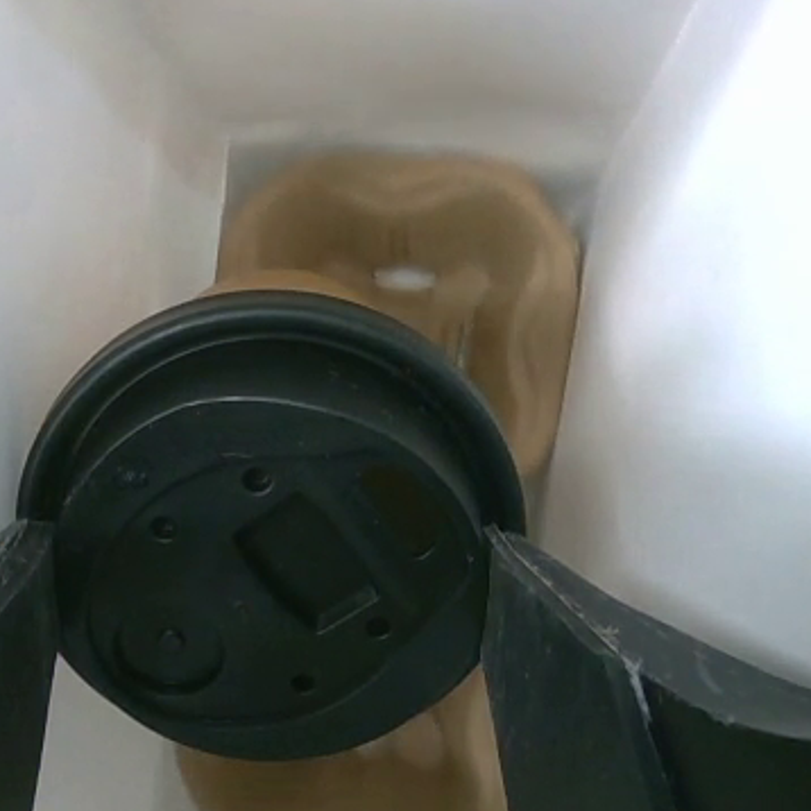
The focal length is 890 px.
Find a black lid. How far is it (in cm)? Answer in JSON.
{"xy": [272, 479], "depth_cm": 13.7}
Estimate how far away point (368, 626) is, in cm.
14.7
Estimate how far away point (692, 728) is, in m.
0.072
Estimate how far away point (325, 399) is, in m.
0.132
